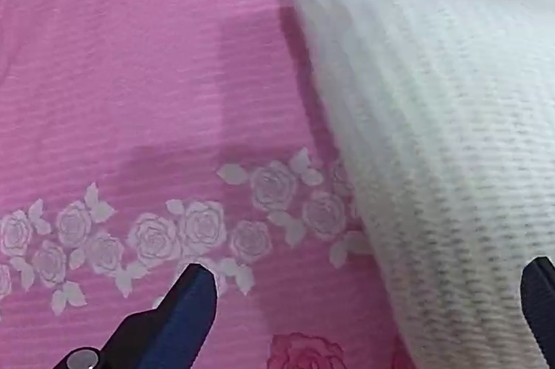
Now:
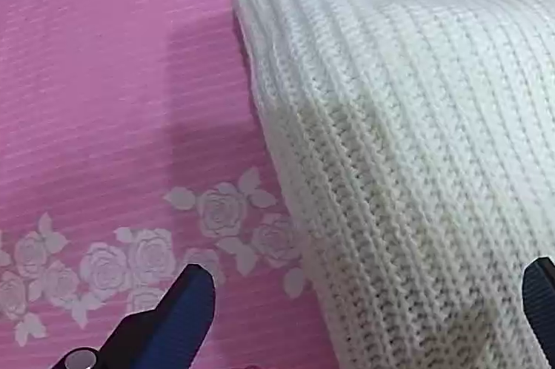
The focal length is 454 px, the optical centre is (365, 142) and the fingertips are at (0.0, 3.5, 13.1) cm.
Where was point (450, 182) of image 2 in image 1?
[493, 172]
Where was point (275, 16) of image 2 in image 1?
[333, 14]
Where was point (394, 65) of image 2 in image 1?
[441, 65]
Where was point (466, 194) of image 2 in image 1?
[507, 183]
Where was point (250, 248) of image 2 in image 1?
[299, 222]
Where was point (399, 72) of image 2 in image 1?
[446, 72]
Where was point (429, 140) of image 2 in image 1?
[472, 133]
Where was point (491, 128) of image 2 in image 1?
[525, 127]
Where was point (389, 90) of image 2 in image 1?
[437, 87]
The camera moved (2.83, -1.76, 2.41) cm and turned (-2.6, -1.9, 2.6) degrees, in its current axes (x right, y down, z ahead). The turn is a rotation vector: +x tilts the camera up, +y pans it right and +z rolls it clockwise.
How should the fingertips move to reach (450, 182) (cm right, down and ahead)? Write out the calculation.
In image 1: (493, 172)
Lens distortion: small
With the camera's turn undone = (493, 172) rotated by (2.6, 1.9, -2.6) degrees = (510, 145)
Disparity in x = 510 - 450 = 60 px
Pixels from centre = 510 - 365 = 145 px
Depth = (focal length · move right - pixels from centre · move ahead) / disparity = (454 · 2.83 - 145 · 2.41) / 60 = (1284.82 - 349.45) / 60 = 935.37 / 60 = 15.6 cm
Right of the camera = (x - centre x) · depth / focal length = (450 - 365) · 15.6 / 454 = 2.9 cm
Down from the camera = (y - centre y) · depth / focal length = (182 - 142) · 15.6 / 454 = 1.4 cm
Offset = (right, down, depth) - fingertips = (2.9, 1.4, 15.6) - (0.0, 3.5, 13.1) = (2.9, -2.1, 2.5) cm
Would closing now pinch that exact spot? no
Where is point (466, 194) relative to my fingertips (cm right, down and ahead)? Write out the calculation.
In image 1: (507, 183)
Lens distortion: small
With the camera's turn undone = (507, 183) rotated by (2.6, 1.9, -2.6) degrees = (525, 156)
Disparity in x = 525 - 466 = 59 px
Pixels from centre = 525 - 365 = 160 px
Depth = (focal length · move right - pixels from centre · move ahead) / disparity = (454 · 2.83 - 160 · 2.41) / 59 = (1284.82 - 385.6) / 59 = 899.22 / 59 = 15.2 cm
Right of the camera = (x - centre x) · depth / focal length = (466 - 365) · 15.2 / 454 = 3.4 cm
Down from the camera = (y - centre y) · depth / focal length = (194 - 142) · 15.2 / 454 = 1.7 cm
Offset = (right, down, depth) - fingertips = (3.4, 1.7, 15.2) - (0.0, 3.5, 13.1) = (3.4, -1.8, 2.1) cm
Would closing now pinch that exact spot? no
